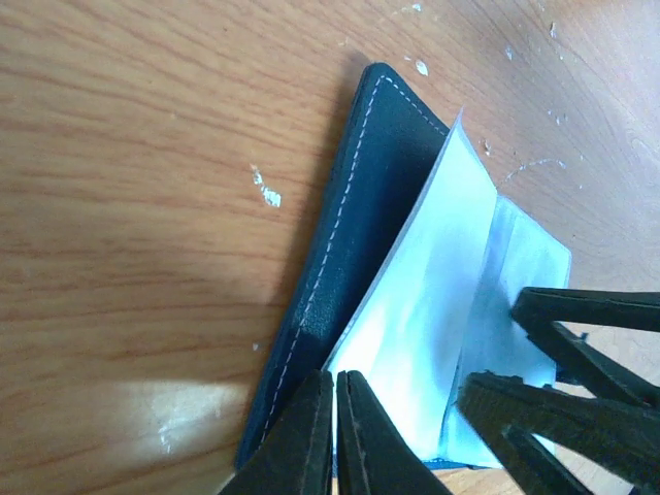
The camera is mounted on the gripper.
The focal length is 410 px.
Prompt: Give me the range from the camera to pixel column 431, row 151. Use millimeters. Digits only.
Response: 127

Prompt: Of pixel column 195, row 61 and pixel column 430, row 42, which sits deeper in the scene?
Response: pixel column 430, row 42

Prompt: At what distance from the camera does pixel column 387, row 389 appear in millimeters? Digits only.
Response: 115

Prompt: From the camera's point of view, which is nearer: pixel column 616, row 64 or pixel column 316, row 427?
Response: pixel column 316, row 427

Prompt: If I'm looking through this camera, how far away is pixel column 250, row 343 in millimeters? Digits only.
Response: 89

